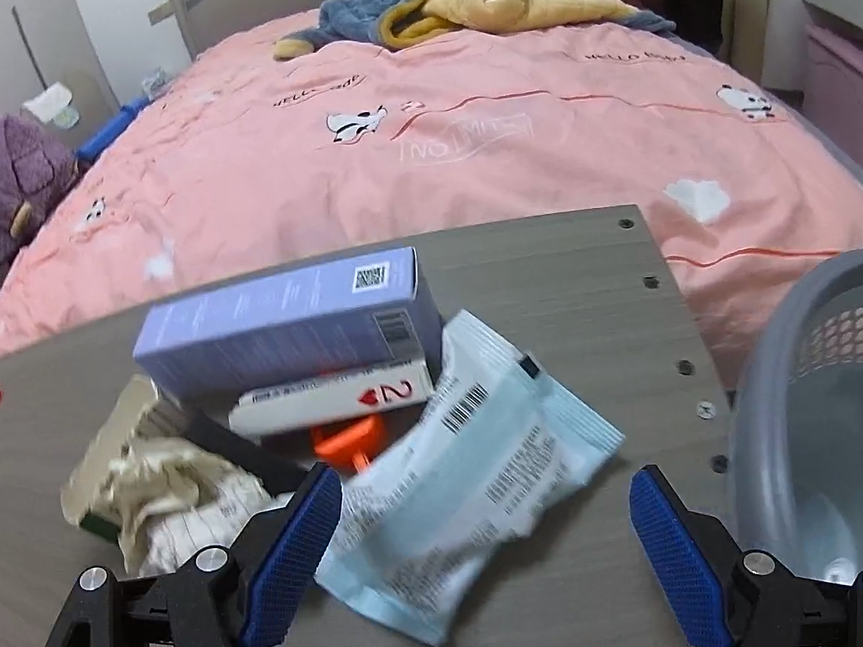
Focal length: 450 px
Operator: Teleop here, how wide is the white card pack so I can set the jaws? Answer in cm.
Robot: 1.8 cm
Operator: How far is the white card pack from where the picture was taken? Answer in cm.
Robot: 16.9 cm
Operator: In the actual world, the pale blue wrapper near [465, 485] is how far from the lilac box near [288, 322]? Answer in cm.
Robot: 9.7 cm
Operator: Work out how far the lilac box is from the camera's viewpoint. Answer in cm.
Robot: 17.2 cm
